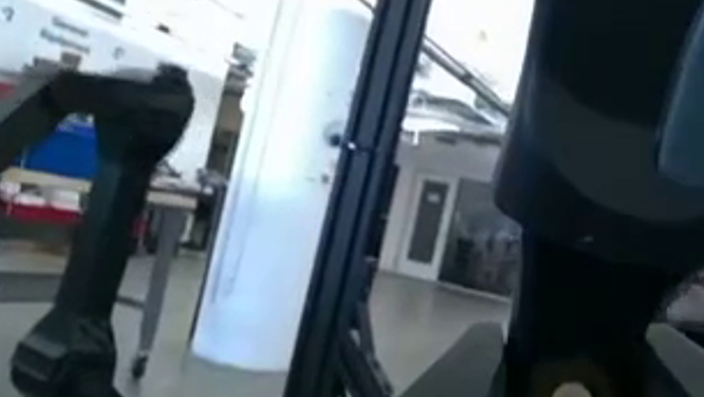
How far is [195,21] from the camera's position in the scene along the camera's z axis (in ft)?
17.16

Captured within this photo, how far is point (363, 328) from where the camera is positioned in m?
0.60

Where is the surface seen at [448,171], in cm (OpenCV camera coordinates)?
(61.3, -16.6, 466.6)

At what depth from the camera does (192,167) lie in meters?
5.17

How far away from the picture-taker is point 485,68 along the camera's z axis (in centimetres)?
446.6

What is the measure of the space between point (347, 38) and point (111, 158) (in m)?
3.65

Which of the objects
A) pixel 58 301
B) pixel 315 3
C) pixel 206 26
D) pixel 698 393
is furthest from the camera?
pixel 206 26

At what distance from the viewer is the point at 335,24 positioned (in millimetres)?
4254

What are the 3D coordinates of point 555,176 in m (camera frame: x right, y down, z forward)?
(0.023, -0.003, 0.081)

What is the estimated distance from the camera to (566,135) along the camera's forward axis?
8.2 cm

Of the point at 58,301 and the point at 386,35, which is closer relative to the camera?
the point at 386,35

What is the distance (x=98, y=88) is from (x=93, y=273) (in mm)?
168

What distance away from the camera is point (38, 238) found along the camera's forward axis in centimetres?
442.9

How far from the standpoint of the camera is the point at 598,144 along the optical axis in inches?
3.21

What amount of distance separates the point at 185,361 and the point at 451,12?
2.44 m

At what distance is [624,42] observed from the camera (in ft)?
0.26

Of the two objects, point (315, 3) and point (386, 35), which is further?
point (315, 3)

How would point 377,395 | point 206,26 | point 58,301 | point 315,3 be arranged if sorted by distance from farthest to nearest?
point 206,26
point 315,3
point 58,301
point 377,395

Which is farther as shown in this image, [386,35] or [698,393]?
[386,35]

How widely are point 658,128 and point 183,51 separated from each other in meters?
5.35

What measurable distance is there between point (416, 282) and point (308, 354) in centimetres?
409.3

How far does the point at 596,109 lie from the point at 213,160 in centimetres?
517.4

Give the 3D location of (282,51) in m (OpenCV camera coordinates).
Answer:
(-0.357, -0.806, 4.322)
